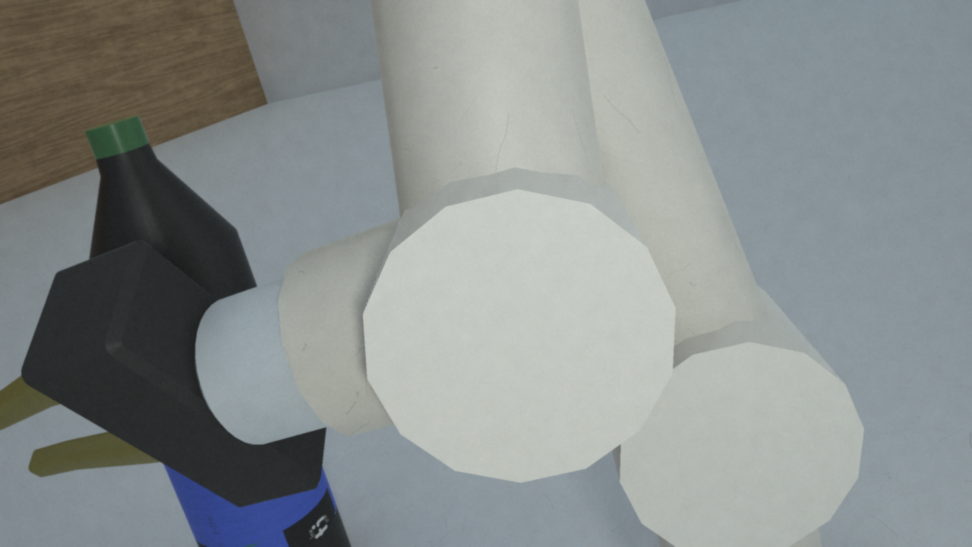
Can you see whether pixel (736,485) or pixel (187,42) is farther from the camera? pixel (187,42)
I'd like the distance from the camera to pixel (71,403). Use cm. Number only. 30.9
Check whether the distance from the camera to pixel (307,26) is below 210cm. no
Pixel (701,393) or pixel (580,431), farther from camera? pixel (701,393)
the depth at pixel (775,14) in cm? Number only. 266.7
